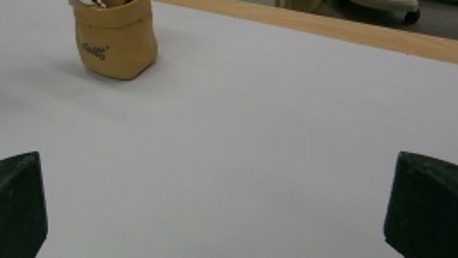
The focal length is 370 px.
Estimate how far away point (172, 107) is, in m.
0.344
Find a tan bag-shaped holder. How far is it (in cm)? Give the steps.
Location: (114, 30)
Edge pixels: (75, 37), (152, 24)
Apparent size = √((152 - 75)² + (37 - 24)²) = 78 px
Actual size ≈ 7.8 cm
Distance = focal length · actual size / apparent size = 370 · 7.8 / 78 = 37.0 cm
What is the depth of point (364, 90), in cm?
34.0
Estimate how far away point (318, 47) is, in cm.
40.4
